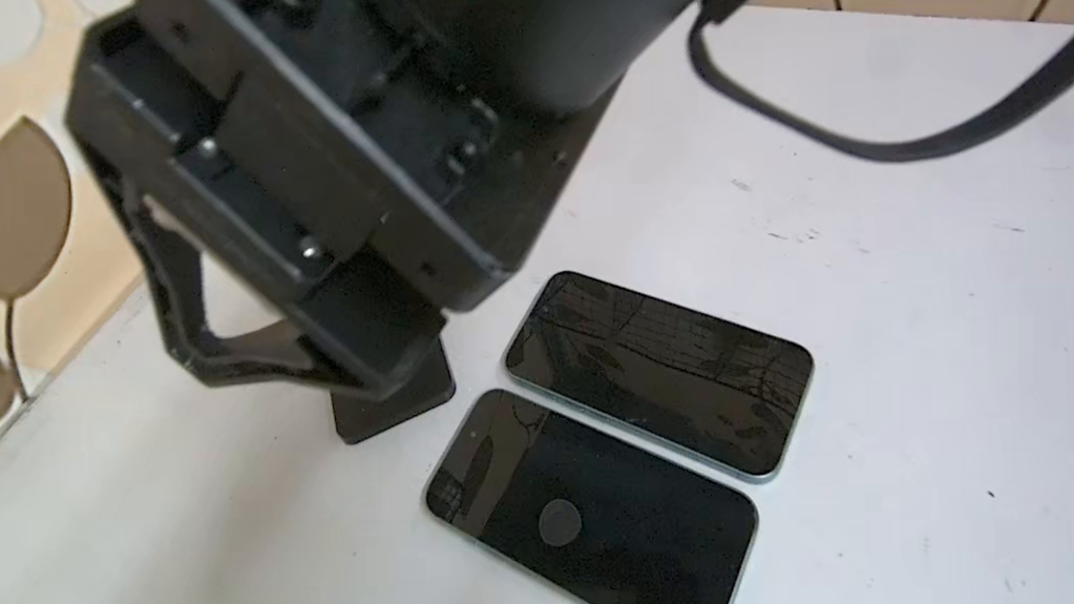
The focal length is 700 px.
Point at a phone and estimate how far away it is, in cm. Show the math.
Location: (638, 535)
Edge pixels: (459, 432), (734, 588)
Size in pixels = sqrt((734 - 459)**2 + (588 - 432)**2) = 316 px
Physical size ~ 14.5 cm
Depth = focal length * physical size / size in pixels = 700 * 14.5 / 316 = 32.1 cm
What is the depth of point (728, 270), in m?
0.39
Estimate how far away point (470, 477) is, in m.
0.35
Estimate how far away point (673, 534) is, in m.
0.31
